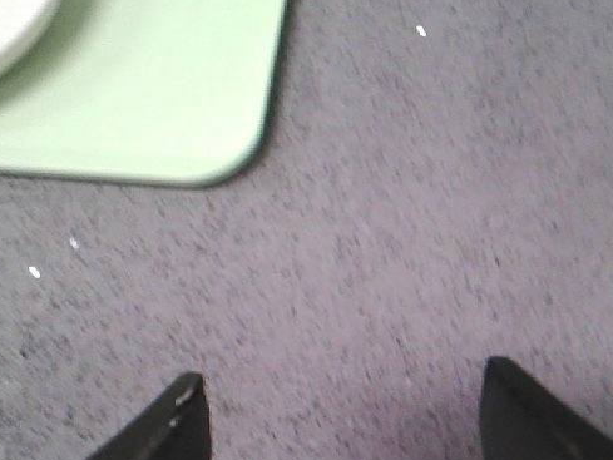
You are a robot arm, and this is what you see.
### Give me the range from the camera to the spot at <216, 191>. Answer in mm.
I'd say 308 millimeters.

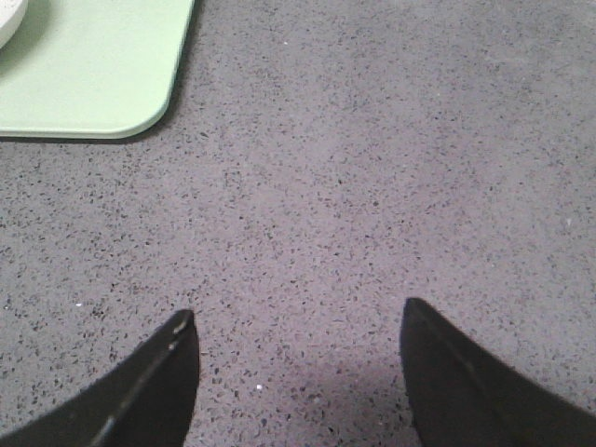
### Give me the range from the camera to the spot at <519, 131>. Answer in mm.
I'd say 311 millimeters.

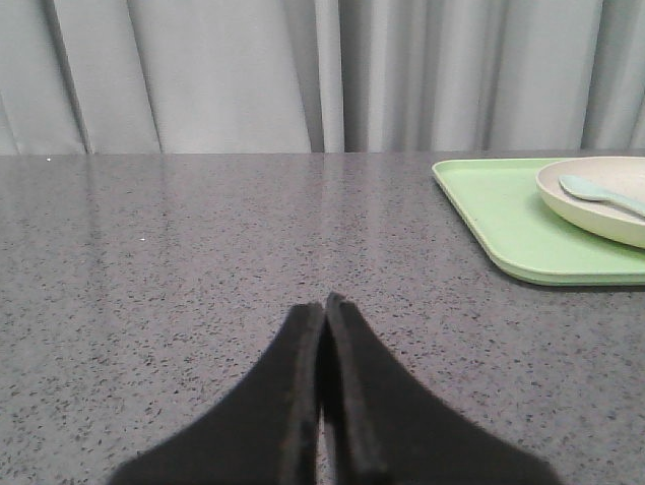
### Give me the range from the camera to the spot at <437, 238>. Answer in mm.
I'd say 391 millimeters.

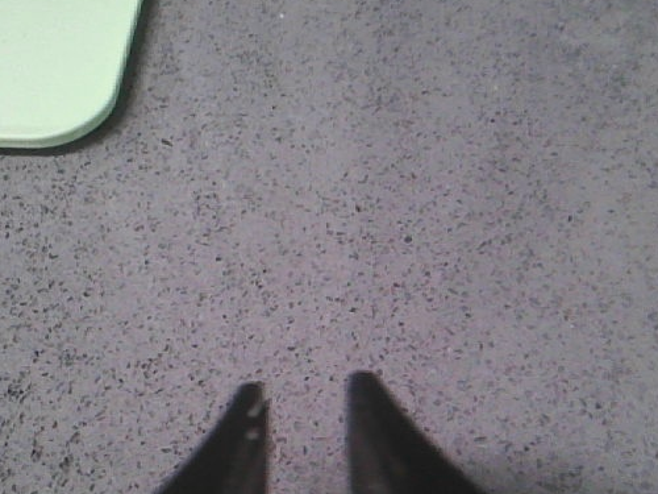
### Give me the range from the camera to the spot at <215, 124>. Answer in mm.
I'd say 317 millimeters.

